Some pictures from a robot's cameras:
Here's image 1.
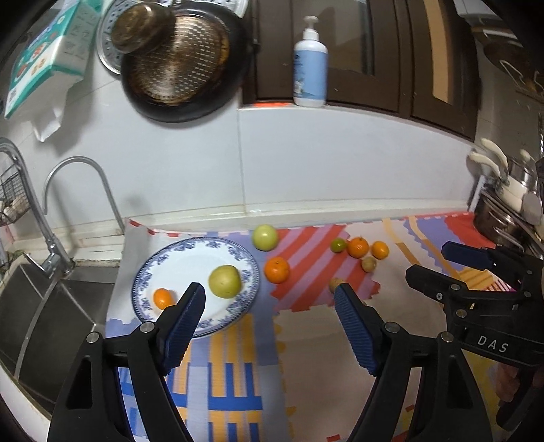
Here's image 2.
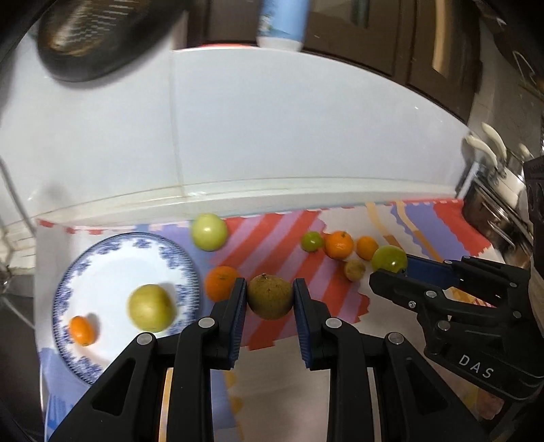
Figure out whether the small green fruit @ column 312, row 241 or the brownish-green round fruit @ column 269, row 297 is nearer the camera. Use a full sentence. Between the brownish-green round fruit @ column 269, row 297 and the small green fruit @ column 312, row 241, the one closer to the camera is the brownish-green round fruit.
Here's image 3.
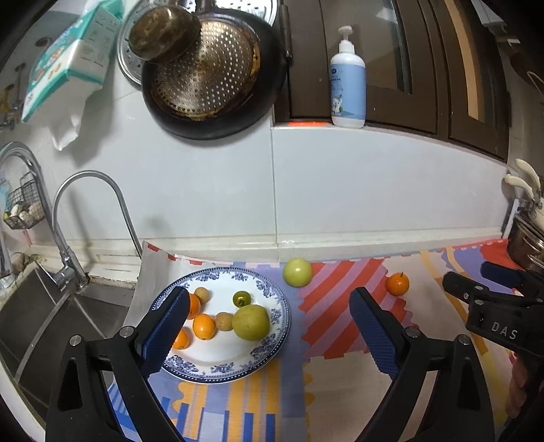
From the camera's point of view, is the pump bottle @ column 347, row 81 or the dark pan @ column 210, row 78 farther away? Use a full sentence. Between the dark pan @ column 210, row 78 and the pump bottle @ column 347, row 81, the more distant from the lens is the pump bottle.
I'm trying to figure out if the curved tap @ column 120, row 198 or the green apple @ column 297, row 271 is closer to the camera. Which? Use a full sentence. Depth-wise, of the curved tap @ column 120, row 198 and the green apple @ column 297, row 271, the nearer is the curved tap.
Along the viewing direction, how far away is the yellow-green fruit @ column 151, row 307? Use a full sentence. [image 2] The z-distance from the camera to the yellow-green fruit @ column 151, row 307 is 0.156 m.
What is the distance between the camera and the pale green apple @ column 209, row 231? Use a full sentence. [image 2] The pale green apple @ column 209, row 231 appears at a camera distance of 0.247 m.
